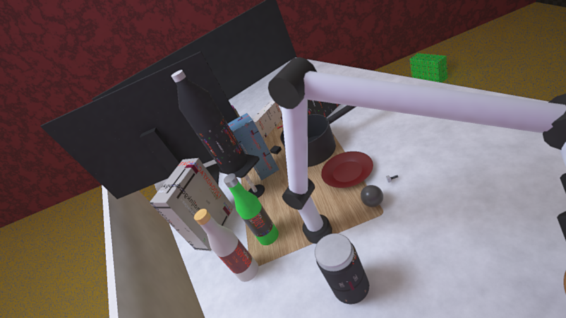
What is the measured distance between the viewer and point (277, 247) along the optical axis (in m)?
0.784

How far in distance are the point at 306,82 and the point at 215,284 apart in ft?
1.935

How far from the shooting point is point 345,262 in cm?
52.3

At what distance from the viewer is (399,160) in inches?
33.56

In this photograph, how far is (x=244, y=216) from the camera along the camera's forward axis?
2.395 ft

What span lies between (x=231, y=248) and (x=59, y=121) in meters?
0.725

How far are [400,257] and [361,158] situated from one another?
33.9 centimetres

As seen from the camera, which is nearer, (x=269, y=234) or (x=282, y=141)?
(x=269, y=234)

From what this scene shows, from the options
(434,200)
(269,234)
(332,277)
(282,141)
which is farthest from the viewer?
(282,141)

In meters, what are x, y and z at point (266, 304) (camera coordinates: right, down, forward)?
(-0.036, 0.330, 0.675)

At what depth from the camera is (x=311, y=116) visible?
1043 mm

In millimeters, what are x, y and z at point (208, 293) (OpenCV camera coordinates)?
(-189, 343, 757)

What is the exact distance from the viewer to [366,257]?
67.0cm

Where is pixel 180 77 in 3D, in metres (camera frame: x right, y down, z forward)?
(-0.252, -0.200, 0.732)

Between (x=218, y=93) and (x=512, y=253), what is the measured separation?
84.4 cm

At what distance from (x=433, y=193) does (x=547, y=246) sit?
0.230 m

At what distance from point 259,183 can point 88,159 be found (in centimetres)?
60.2

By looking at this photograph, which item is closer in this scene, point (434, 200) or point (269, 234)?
point (434, 200)

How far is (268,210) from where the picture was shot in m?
0.902

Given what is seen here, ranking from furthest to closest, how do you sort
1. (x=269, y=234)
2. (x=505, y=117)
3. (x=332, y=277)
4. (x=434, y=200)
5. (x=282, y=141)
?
1. (x=282, y=141)
2. (x=269, y=234)
3. (x=434, y=200)
4. (x=332, y=277)
5. (x=505, y=117)

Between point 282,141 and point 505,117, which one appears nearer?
point 505,117

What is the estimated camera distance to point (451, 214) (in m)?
0.669

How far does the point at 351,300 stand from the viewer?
58.8cm
